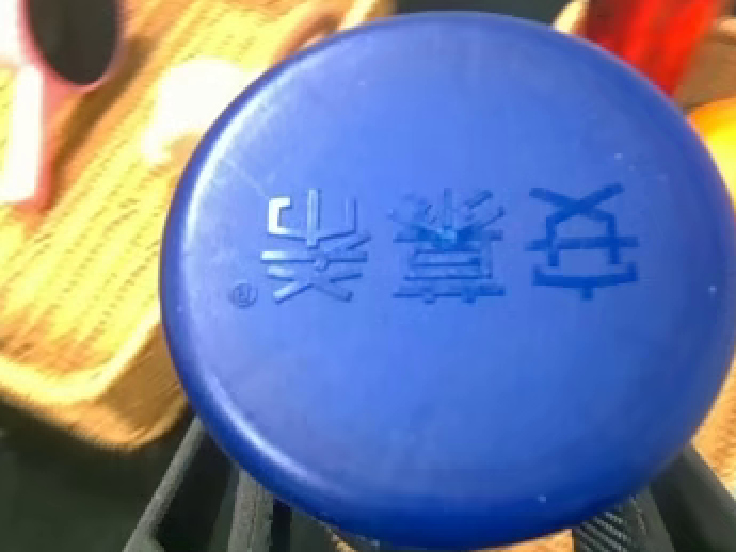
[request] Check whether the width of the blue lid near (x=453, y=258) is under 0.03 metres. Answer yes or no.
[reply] No
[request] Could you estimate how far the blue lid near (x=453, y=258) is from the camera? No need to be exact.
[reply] 0.07 metres
